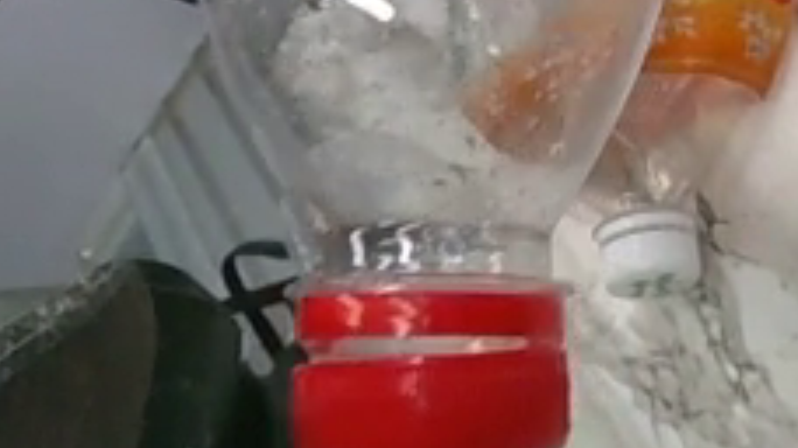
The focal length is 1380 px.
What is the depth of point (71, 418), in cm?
12.8
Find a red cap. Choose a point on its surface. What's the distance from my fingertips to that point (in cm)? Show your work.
Where the fingertips would meet: at (503, 305), depth: about 14.9 cm
Red cap: at (379, 414), depth: about 13.9 cm
Forward = object depth - fingertip depth = 13.9 - 14.9 = -1.0 cm
Right of the fingertips: about -1.2 cm
Down from the fingertips: about 1.0 cm
Straight-line distance = sqrt(forward^2 + right^2 + down^2) = sqrt((-1.0)^2 + (-1.2)^2 + 1.0^2) = 1.9 cm
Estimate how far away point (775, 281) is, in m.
0.400
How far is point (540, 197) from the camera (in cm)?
14.9
